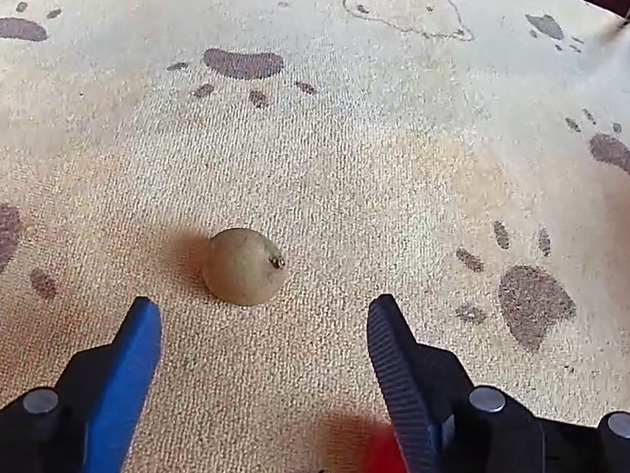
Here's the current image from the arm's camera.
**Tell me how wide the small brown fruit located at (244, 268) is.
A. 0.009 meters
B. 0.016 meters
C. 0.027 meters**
C. 0.027 meters

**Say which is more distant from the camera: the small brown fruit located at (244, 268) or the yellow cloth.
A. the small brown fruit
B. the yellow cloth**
B. the yellow cloth

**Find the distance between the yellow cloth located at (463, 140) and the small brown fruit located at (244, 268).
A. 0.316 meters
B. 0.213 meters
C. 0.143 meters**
C. 0.143 meters

